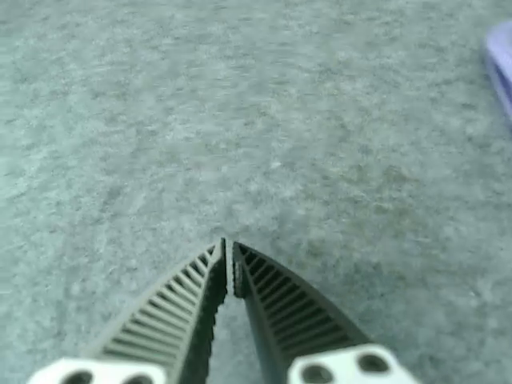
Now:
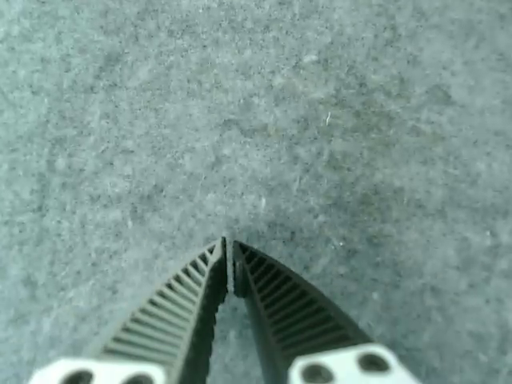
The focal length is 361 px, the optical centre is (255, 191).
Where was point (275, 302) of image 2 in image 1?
on the gripper
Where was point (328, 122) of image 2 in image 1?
[302, 214]
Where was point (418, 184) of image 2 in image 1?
[394, 256]
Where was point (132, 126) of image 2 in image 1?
[134, 247]
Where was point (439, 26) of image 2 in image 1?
[383, 118]
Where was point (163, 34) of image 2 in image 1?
[155, 165]
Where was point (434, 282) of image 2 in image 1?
[430, 350]
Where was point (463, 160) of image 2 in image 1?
[430, 228]
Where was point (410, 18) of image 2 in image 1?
[357, 116]
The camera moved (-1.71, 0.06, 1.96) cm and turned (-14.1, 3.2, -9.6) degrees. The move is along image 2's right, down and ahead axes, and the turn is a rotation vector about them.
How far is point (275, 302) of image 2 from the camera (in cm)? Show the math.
Match in image 1: it moves with the camera, so can't triangulate
Depth ≈ 9.8 cm
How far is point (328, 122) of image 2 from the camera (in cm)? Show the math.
Match in image 1: (302, 214)
Lens distortion: small
Corrected for the turn = (302, 214) rotated by (14.1, -3.2, 9.6) degrees = (285, 131)
Parallax in x = 285 - 328 = -43 px
Pixels from centre = 285 - 255 = 30 px
Depth = (focal length · move right - pixels from centre · move ahead) / parallax = (361 · (-1.71) - 30 · 1.96) / (-43) = (-617.31 - 58.8) / (-43) = -676.11 / (-43) = 15.7 cm
